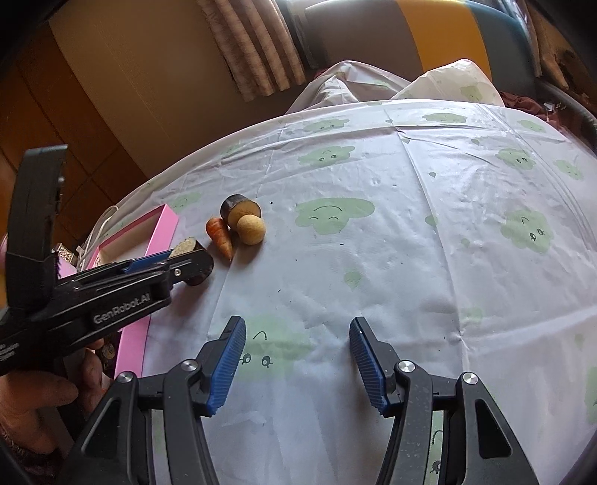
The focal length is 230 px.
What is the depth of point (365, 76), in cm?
48.9
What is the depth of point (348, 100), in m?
0.424
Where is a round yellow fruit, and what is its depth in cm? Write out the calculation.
Pixel: (249, 226)
Edges: (246, 214), (256, 244)
Size in the image = √((256 - 246)² + (244 - 214)²) = 32 px
Actual size ≈ 2.6 cm
Distance from the camera = focal length · actual size / size in the image = 230 · 2.6 / 32 = 18.7 cm
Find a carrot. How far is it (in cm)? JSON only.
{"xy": [216, 228], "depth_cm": 20.5}
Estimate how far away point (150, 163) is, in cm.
134.7
